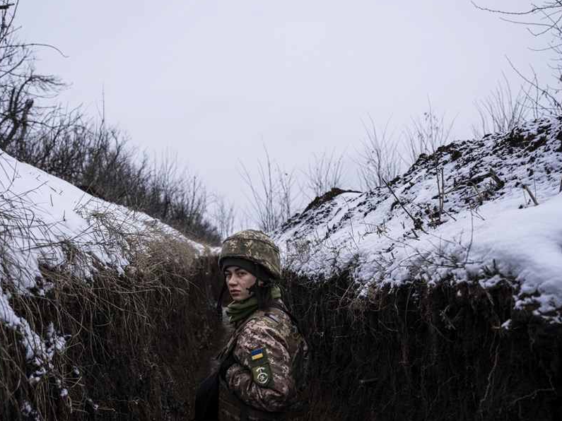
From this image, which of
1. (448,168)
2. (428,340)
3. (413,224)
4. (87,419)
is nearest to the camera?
(87,419)

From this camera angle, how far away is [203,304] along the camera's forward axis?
909 cm

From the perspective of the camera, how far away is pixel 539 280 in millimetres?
1865

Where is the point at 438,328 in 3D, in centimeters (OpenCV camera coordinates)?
(96, 72, 238)

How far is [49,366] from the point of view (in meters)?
1.76

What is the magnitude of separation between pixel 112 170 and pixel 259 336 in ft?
51.2

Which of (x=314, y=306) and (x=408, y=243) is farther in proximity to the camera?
(x=314, y=306)

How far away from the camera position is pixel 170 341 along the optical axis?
4.52m

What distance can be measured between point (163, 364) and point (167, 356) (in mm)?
410

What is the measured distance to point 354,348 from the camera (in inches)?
137

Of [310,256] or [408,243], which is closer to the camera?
[408,243]

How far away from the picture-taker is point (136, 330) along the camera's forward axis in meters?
2.78

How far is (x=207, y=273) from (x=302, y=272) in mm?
7084

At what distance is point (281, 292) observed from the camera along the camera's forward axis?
288 cm

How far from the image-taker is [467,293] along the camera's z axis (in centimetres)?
219

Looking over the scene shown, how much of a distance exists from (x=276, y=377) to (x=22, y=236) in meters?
1.68

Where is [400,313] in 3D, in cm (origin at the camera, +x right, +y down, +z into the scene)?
(84, 73, 274)

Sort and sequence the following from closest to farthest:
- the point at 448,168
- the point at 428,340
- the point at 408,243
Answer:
the point at 428,340 < the point at 408,243 < the point at 448,168

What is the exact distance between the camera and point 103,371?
7.73 ft

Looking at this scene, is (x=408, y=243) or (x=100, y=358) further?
(x=408, y=243)

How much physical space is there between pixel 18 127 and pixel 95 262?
9.33 metres

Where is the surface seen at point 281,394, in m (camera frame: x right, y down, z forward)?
(0.00, 1.06, 2.16)

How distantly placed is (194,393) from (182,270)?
1.79 metres
